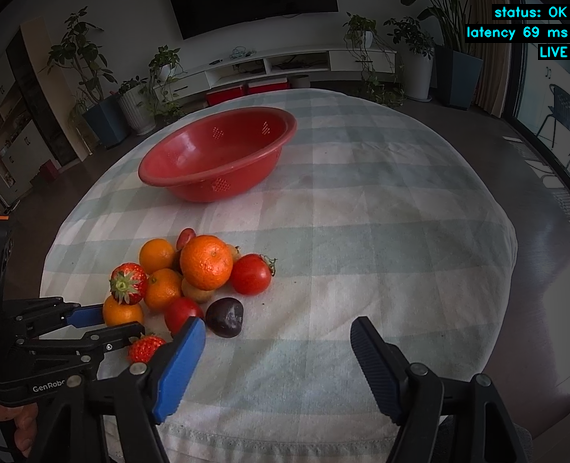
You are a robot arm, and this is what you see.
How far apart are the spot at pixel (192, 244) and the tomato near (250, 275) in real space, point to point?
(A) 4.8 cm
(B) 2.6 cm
(A) 4.8 cm
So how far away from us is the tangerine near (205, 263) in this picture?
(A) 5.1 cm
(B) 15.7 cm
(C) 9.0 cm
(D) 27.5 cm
(B) 15.7 cm
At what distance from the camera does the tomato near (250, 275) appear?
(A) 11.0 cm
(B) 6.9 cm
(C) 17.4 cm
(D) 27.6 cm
(C) 17.4 cm
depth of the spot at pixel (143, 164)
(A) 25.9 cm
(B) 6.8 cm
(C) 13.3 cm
(A) 25.9 cm
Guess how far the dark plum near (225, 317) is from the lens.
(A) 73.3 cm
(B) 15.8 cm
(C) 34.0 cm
(B) 15.8 cm
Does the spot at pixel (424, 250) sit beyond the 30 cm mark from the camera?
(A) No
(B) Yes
(A) No
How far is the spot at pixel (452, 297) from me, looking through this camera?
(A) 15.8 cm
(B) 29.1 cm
(A) 15.8 cm
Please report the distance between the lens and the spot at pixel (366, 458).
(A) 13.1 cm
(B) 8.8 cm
(B) 8.8 cm
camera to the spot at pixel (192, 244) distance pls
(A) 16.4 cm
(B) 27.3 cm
(A) 16.4 cm
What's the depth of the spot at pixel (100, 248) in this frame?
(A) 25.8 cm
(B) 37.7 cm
(A) 25.8 cm
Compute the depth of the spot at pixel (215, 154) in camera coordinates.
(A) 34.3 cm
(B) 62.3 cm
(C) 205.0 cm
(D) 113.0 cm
(A) 34.3 cm
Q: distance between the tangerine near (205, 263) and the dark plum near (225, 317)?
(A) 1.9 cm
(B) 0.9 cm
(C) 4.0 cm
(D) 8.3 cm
(C) 4.0 cm
